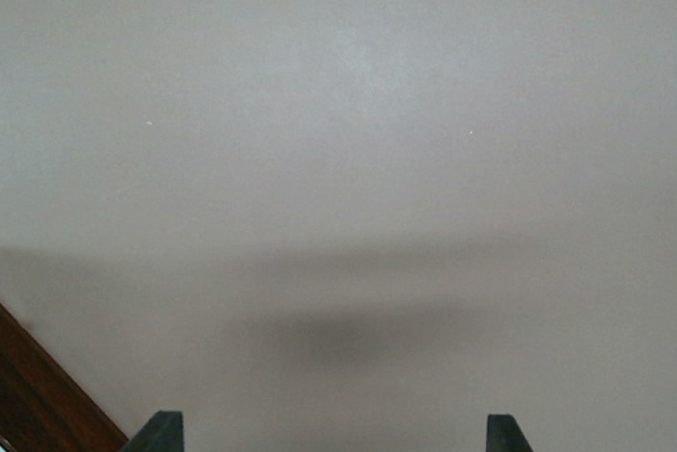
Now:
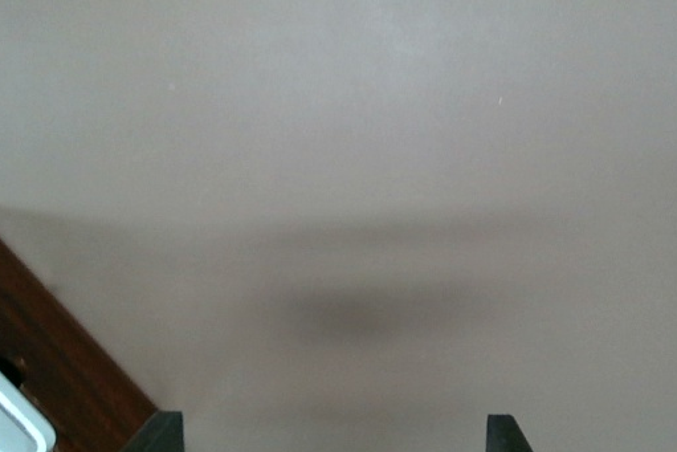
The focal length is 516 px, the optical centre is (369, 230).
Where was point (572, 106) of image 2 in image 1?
[540, 137]
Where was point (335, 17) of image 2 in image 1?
[309, 55]
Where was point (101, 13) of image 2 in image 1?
[79, 53]
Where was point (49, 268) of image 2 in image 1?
[24, 304]
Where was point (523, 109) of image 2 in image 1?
[493, 141]
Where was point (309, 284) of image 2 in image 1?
[287, 315]
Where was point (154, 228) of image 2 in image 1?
[131, 262]
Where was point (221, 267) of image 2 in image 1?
[200, 300]
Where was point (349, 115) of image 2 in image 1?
[324, 149]
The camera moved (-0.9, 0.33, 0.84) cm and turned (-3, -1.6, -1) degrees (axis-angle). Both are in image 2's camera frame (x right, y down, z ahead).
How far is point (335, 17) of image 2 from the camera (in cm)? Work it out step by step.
Match in image 1: (309, 55)
Lens distortion: small
Corrected for the turn = (309, 55) rotated by (3, 1.6, 1) degrees = (326, 24)
Disparity in x = 326 - 335 = -9 px, too small to triangulate
Depth: about 48.2 cm
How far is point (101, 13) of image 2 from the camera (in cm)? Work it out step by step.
Match in image 1: (79, 53)
Lens distortion: small
Corrected for the turn = (79, 53) rotated by (3, 1.6, 1) degrees = (96, 20)
Disparity in y = 20 - 13 = 7 px, too small to triangulate
Depth: about 48.8 cm
